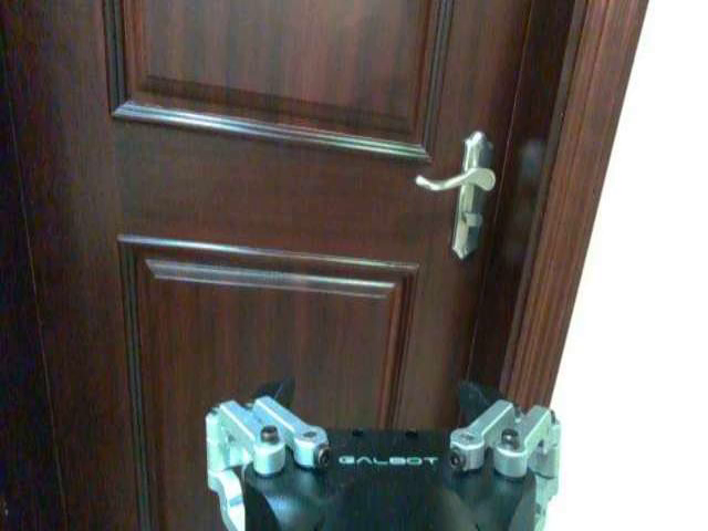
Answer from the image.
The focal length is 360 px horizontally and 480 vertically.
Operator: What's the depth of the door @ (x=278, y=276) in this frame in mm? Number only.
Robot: 551
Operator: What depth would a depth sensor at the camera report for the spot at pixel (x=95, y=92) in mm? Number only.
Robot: 462
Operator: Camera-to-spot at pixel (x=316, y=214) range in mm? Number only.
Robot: 537
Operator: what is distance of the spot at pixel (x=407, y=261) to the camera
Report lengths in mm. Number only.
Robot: 573
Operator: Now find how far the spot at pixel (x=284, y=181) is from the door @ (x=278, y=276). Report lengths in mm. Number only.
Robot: 108
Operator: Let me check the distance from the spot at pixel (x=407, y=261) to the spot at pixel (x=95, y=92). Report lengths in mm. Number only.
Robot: 462
